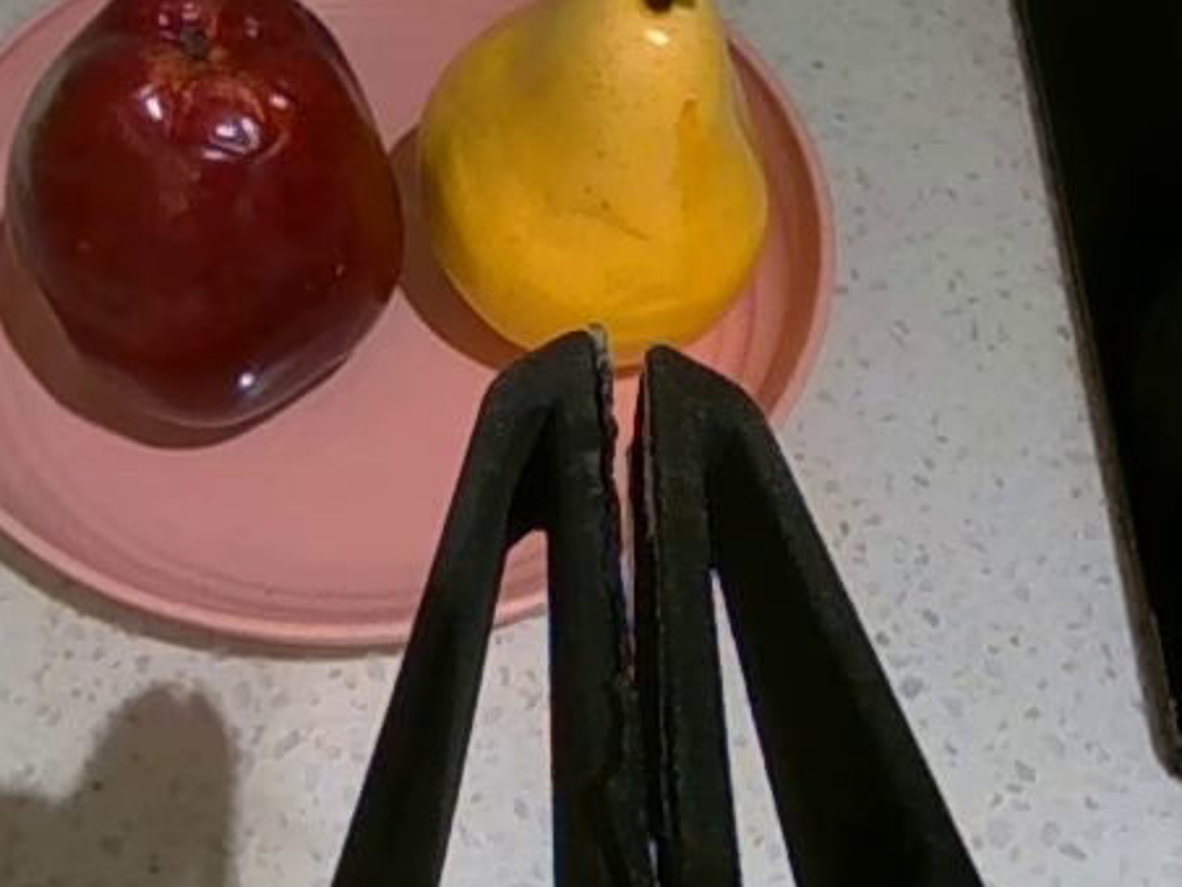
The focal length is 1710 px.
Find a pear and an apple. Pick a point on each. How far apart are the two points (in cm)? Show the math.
Pear: at (588, 152), depth ≈ 31.8 cm
Apple: at (204, 225), depth ≈ 30.5 cm
Difference across the image ≈ 7.2 cm
Depth difference = 31.8 - 30.5 = 1.3 cm
Straight-line distance = √(difference across the image² + depth difference²) = √(7.2² + 1.3²) = 7.3 cm
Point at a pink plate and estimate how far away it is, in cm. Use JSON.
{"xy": [262, 530], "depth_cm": 35.3}
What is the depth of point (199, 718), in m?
0.336
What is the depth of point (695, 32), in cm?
30.9
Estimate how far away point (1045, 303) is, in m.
0.394
